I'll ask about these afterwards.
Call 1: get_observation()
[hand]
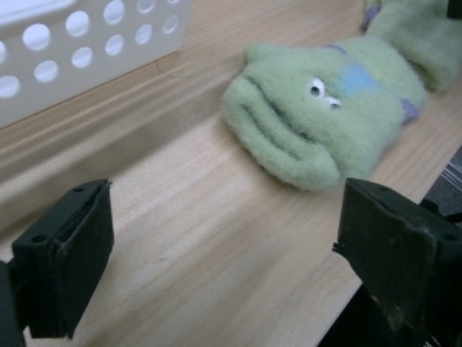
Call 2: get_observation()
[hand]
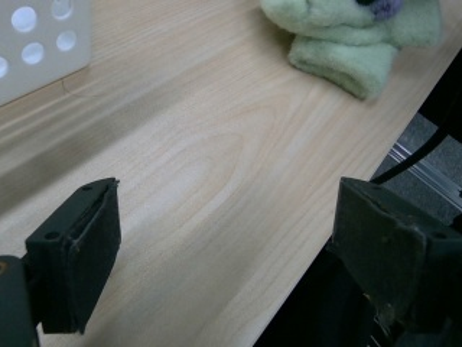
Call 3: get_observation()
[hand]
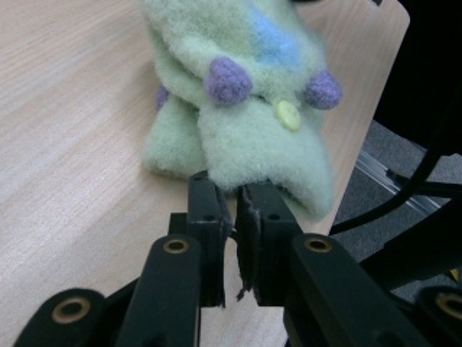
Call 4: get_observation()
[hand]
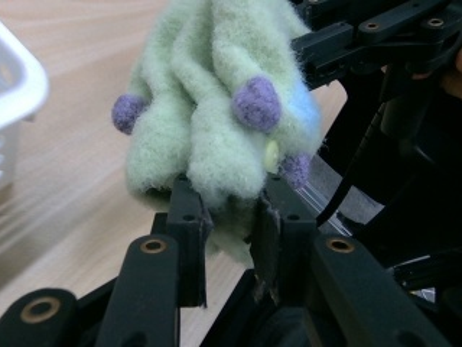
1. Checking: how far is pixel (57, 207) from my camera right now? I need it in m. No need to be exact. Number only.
0.17
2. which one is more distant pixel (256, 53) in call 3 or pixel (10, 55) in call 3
pixel (10, 55) in call 3
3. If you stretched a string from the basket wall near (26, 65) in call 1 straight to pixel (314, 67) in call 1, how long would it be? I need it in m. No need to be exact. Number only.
0.12
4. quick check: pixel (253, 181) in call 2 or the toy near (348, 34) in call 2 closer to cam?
pixel (253, 181) in call 2
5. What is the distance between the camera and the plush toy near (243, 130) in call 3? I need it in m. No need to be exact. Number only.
0.09
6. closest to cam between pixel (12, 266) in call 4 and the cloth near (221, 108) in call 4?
cloth near (221, 108) in call 4
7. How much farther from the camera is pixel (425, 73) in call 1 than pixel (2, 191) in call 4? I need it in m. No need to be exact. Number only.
0.05
